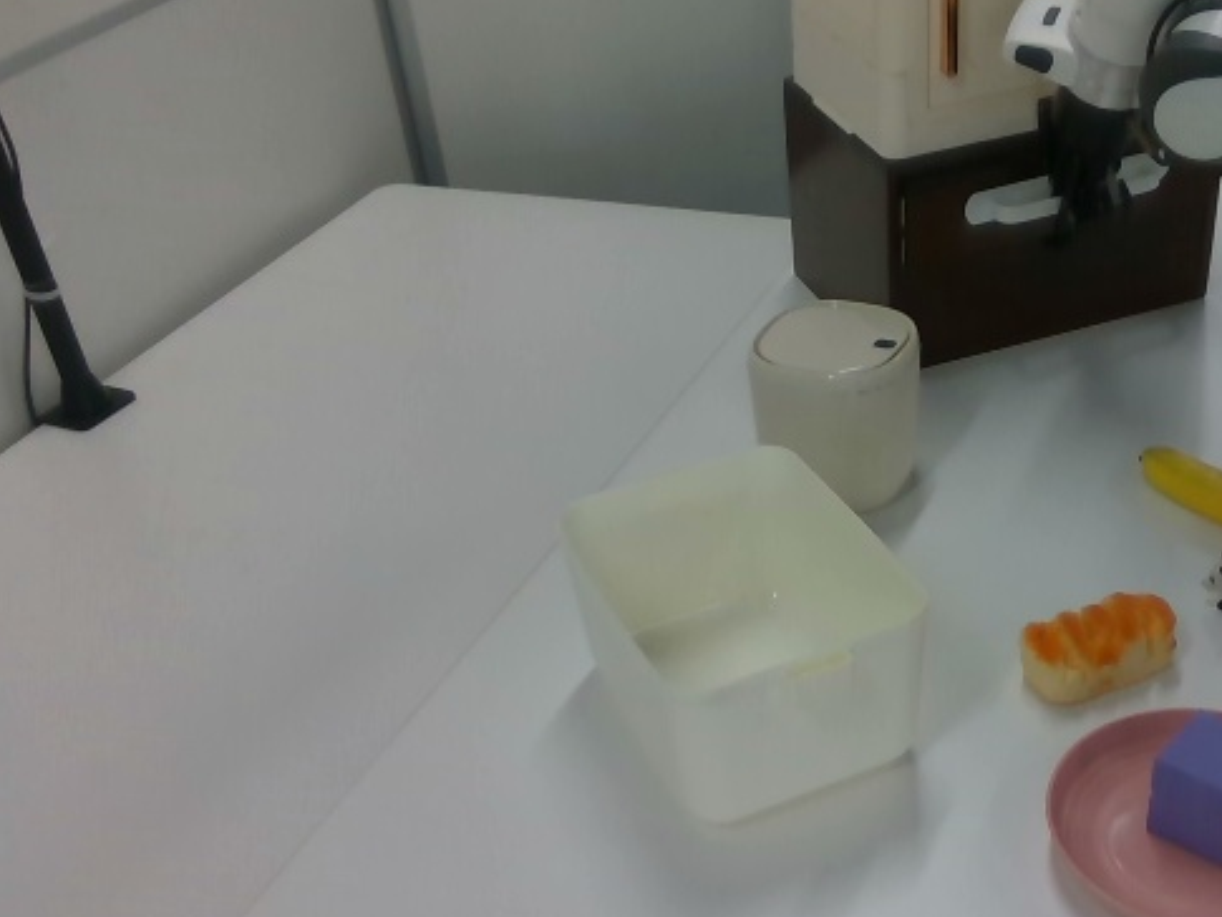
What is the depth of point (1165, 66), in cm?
107.4
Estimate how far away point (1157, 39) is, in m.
1.159
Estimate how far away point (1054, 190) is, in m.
1.379
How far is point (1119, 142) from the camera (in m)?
1.266
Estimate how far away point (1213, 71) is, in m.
1.051
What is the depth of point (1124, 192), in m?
1.296
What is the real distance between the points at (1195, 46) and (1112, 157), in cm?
22.2
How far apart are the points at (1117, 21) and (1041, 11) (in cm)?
9.5
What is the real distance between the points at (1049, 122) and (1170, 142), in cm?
26.0
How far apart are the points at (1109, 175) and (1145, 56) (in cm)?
13.6
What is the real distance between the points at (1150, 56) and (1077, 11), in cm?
6.7
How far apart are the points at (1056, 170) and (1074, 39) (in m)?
0.178
